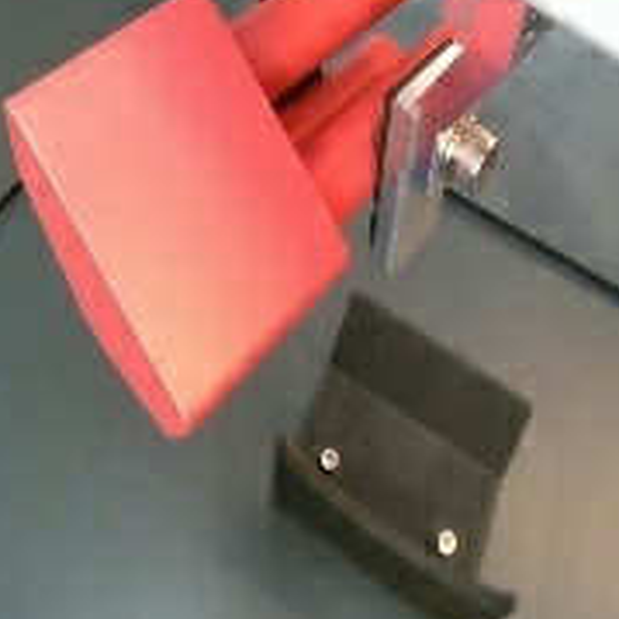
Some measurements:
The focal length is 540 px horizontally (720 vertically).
The estimated depth of the spot at (63, 572) from the camera is 298 mm.
Relative to the camera, the spot at (458, 236) sits at a depth of 413 mm.
The direct distance between the spot at (153, 582) and the spot at (63, 572) works out to 49 mm.
Straight-line distance, the spot at (371, 281) to the spot at (95, 565): 222 mm.
Given the spot at (153, 582) and the spot at (288, 340), the farther one from the lens is the spot at (288, 340).
From the viewpoint of this photo, the spot at (95, 565) is 301 mm away.
The estimated depth of the spot at (465, 326) from the camera is 383 mm.
